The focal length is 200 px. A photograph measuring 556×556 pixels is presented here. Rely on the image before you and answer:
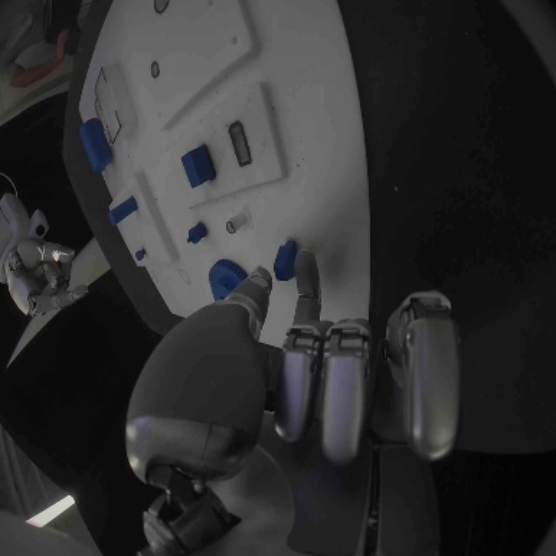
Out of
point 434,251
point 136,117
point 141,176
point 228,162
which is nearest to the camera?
point 434,251

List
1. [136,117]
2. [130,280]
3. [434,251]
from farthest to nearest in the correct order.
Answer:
1. [130,280]
2. [136,117]
3. [434,251]

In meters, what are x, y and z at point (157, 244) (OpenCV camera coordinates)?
(-0.163, -0.040, 0.236)

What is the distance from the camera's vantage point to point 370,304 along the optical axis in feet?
0.494

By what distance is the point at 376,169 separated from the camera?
10.3 cm

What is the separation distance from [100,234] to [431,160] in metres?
0.690

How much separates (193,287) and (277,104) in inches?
9.18

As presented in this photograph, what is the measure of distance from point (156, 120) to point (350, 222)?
19.1 centimetres

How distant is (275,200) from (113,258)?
0.581m

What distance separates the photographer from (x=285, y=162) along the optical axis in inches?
4.78

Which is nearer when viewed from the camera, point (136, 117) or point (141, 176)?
point (136, 117)

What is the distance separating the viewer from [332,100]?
0.298 ft

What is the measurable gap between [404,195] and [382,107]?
43 millimetres

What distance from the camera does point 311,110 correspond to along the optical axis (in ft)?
0.323

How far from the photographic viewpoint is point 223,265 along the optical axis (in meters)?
0.198

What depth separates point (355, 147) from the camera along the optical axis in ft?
0.324

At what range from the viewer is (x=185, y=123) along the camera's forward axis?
0.137 metres

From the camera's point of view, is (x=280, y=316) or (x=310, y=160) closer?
(x=310, y=160)

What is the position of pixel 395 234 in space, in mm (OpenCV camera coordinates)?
(77, -24, 116)

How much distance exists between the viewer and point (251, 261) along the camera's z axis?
18.7cm

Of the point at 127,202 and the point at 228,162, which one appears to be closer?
the point at 228,162

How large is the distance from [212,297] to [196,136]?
175 mm

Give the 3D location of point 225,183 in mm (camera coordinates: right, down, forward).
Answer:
(-40, -59, 144)
